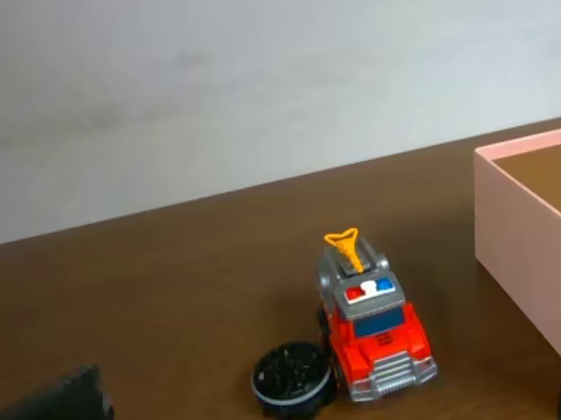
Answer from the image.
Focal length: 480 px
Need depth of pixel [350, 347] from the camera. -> From the lens, pixel [350, 347] is about 28.7 cm away.
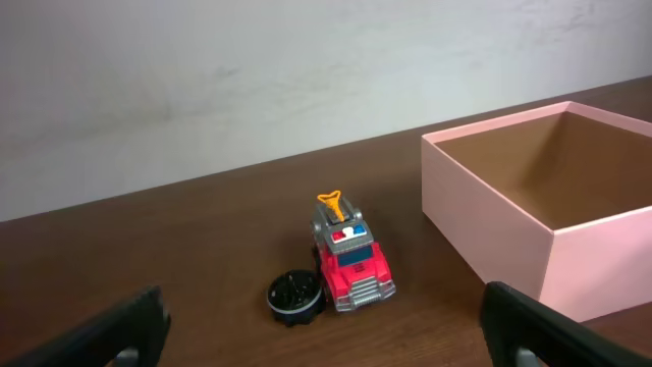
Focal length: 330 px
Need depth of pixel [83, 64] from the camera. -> From the lens, pixel [83, 64] is about 50.2 cm away.
